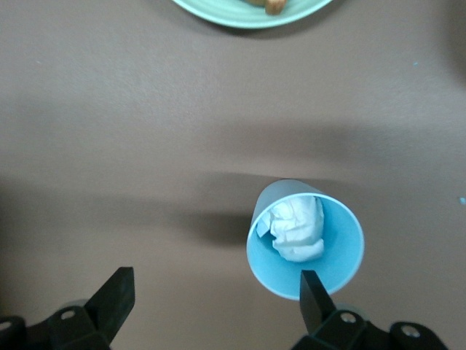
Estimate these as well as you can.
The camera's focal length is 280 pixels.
* **the crumpled white wad at <297, 228> position wrt fingertips:** Right 6 cm / up 2 cm / forward 6 cm.
